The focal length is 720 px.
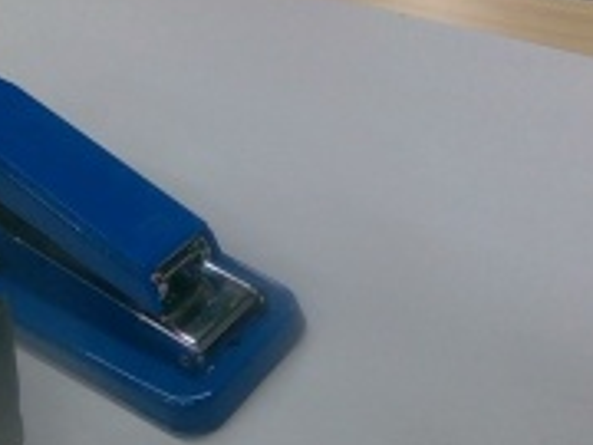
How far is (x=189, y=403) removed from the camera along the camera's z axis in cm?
16.7

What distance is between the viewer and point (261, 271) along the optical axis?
8.46 inches

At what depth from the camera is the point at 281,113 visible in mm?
282

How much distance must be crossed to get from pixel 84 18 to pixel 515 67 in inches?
8.33

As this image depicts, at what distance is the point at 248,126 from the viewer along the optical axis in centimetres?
27.7

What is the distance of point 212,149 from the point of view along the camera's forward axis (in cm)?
26.7

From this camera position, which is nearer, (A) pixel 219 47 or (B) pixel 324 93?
(B) pixel 324 93

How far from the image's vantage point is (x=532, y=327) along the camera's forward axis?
7.52 inches

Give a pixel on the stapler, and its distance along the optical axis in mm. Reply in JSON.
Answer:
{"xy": [77, 235], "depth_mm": 174}

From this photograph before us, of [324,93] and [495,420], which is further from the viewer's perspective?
[324,93]

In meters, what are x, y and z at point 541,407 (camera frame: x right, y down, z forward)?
(0.059, 0.045, 0.171)

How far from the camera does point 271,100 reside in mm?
290

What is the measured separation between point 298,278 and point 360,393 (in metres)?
0.046

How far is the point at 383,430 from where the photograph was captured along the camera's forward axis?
0.169 metres

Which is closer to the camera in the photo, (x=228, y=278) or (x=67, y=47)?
(x=228, y=278)

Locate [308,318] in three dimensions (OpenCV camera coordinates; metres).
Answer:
(0.003, 0.027, 0.200)

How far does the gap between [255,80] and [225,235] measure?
0.321 feet

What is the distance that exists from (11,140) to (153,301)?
5.8 cm
